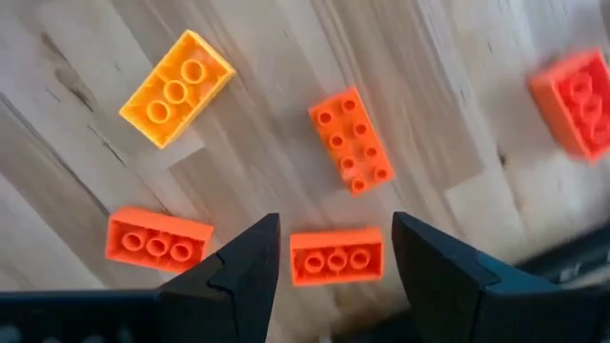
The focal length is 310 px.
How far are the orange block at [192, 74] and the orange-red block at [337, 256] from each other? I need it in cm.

15.4cm

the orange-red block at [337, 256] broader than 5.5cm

no

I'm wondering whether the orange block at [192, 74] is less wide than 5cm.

yes

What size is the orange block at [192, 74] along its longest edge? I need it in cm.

6.5cm

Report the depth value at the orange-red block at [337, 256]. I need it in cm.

22.2cm

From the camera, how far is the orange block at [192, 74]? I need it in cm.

18.0cm

